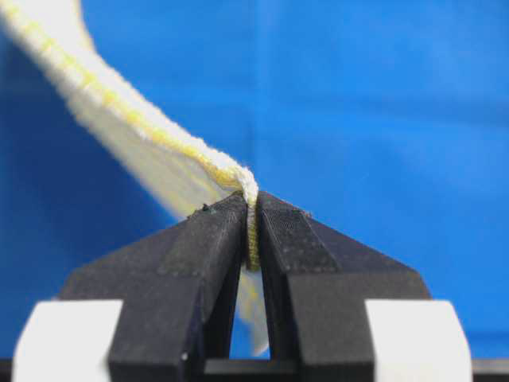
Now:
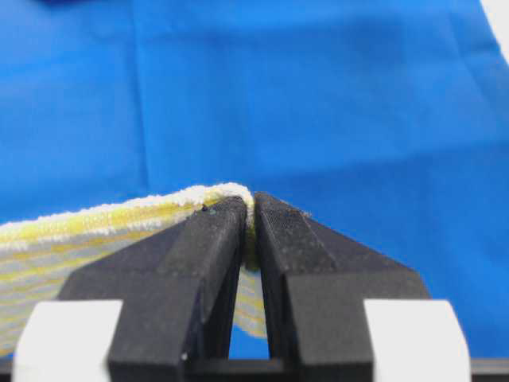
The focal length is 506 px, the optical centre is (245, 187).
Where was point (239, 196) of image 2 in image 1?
moved
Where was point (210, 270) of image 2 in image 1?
on the gripper
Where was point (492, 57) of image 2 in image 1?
out of view
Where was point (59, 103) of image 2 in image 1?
out of view
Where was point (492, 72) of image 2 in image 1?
out of view
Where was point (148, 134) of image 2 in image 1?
out of view
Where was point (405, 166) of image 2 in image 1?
out of view
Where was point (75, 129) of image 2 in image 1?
out of view
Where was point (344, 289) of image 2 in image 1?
on the gripper
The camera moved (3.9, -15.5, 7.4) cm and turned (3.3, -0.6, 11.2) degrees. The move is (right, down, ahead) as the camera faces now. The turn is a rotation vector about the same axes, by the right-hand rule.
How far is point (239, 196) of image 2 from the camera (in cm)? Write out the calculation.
Match in image 1: it moved, so can't triangulate
Depth ≈ 15.7 cm
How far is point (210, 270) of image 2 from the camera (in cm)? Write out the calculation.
Match in image 1: it moves with the camera, so can't triangulate
Depth ≈ 10.0 cm
